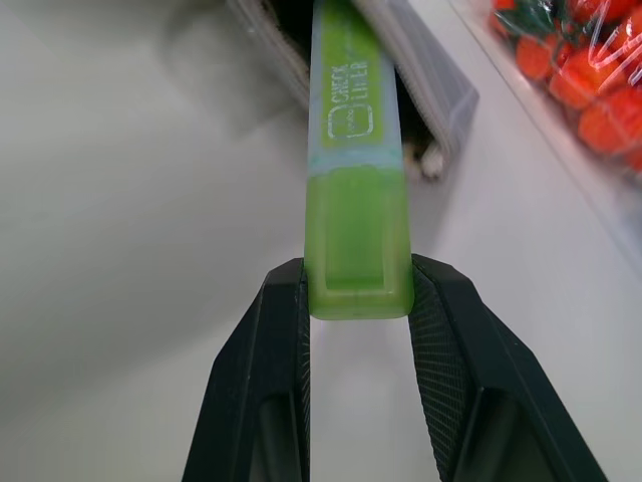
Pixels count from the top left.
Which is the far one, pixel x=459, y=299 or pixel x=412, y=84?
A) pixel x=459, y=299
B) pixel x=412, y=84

B

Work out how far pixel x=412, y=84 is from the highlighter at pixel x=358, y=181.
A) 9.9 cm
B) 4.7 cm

B

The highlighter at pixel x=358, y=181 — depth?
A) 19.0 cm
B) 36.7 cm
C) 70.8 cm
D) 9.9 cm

D

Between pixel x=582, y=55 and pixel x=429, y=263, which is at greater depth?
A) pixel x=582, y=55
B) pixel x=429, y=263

A

